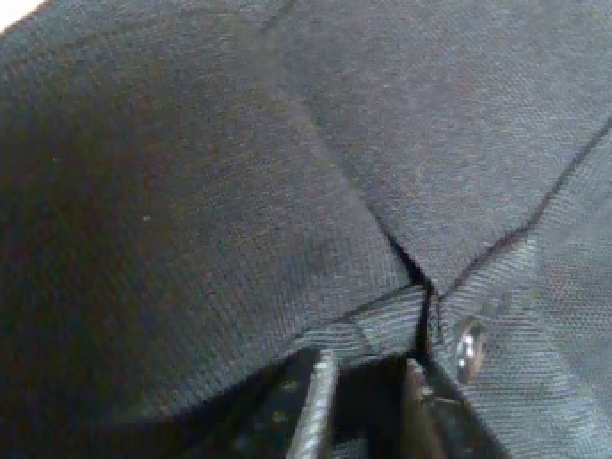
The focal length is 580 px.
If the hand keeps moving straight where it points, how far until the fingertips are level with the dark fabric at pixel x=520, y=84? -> To be level with the dark fabric at pixel x=520, y=84, the gripper must still advance 1.9 inches.
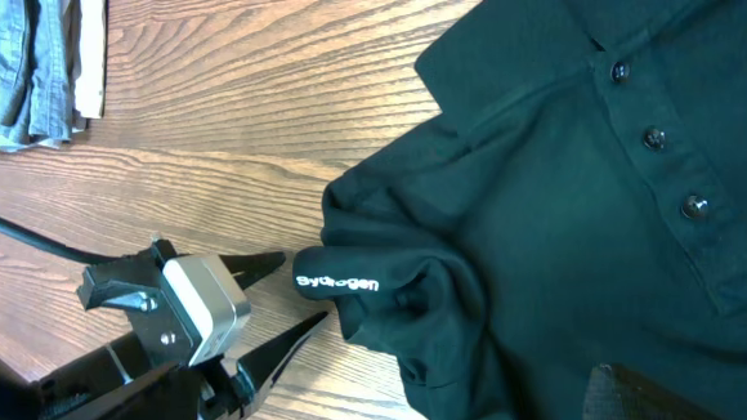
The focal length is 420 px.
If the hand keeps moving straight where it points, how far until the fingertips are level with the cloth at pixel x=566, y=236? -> To be level with the cloth at pixel x=566, y=236, the gripper must still advance 5.6 inches.
